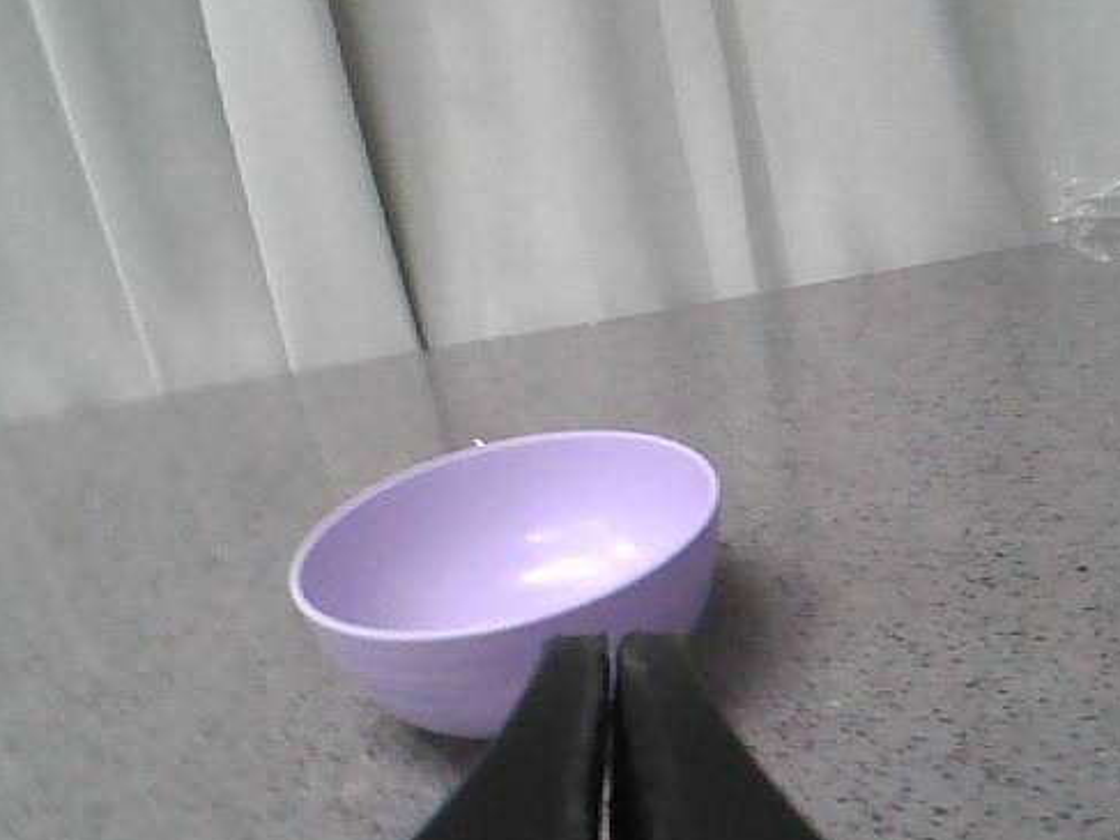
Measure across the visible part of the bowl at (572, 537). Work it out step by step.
Physical span ≈ 12.6 cm
Endpoints: (338, 660), (710, 465)
Span in the image = √((710 − 338)² + (660 − 465)²) = 420 px
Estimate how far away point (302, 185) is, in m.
0.744
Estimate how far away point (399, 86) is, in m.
0.747
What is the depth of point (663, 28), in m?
0.725
